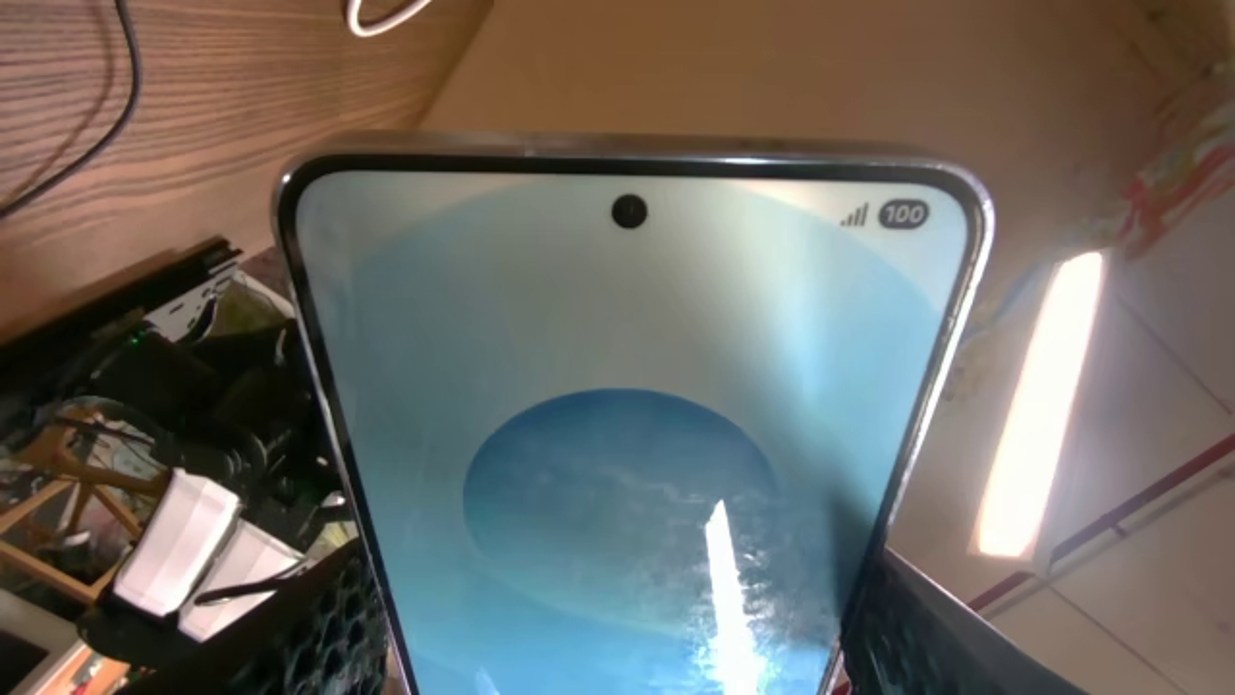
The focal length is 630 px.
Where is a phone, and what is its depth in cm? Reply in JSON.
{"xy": [631, 321], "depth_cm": 6.5}
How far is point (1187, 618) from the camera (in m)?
2.122
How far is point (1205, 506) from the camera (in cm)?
220.6
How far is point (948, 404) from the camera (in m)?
2.757
